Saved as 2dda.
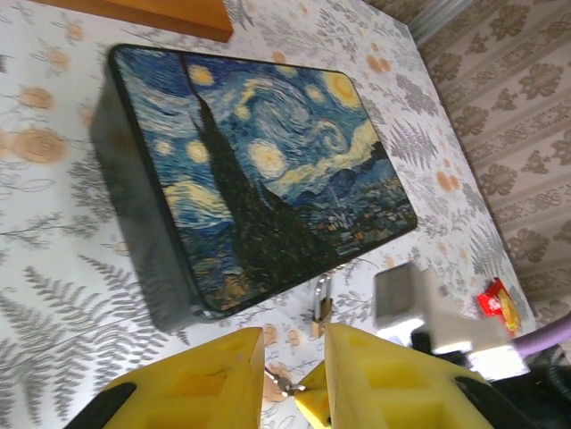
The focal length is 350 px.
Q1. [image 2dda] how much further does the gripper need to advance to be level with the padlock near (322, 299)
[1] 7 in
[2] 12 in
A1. [1]

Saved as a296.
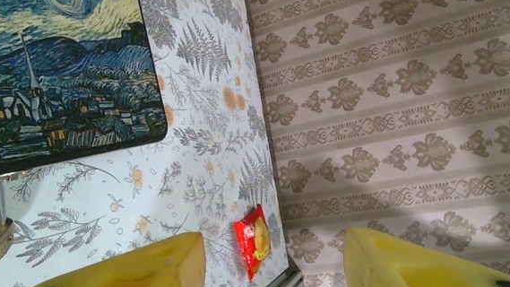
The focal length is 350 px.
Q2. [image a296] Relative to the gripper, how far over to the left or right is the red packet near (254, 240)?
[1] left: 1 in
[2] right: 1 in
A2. [1]

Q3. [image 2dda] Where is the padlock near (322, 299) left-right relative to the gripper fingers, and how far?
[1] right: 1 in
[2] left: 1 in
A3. [1]

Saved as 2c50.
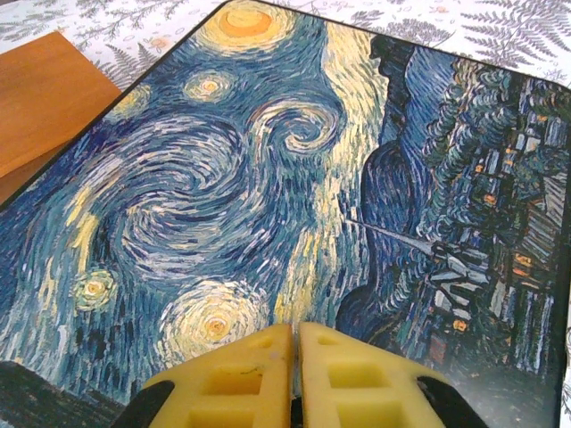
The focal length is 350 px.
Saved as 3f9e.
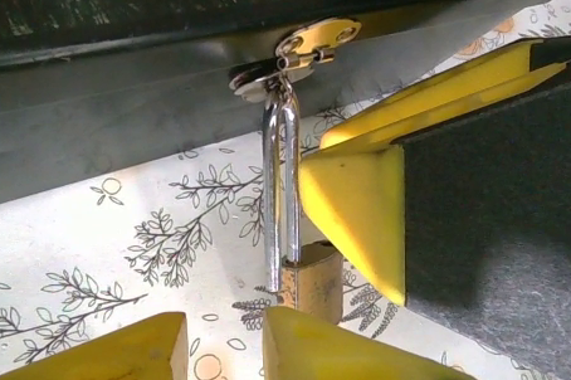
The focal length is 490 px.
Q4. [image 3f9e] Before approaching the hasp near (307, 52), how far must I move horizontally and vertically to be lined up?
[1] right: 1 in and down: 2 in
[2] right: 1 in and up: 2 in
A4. [2]

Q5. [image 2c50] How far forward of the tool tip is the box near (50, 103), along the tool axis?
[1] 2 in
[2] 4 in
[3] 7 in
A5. [3]

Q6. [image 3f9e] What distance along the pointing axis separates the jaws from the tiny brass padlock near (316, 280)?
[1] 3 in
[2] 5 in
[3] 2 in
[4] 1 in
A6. [3]

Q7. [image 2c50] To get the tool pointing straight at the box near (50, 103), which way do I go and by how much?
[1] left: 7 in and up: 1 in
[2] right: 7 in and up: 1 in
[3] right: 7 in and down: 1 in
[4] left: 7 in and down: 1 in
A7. [1]

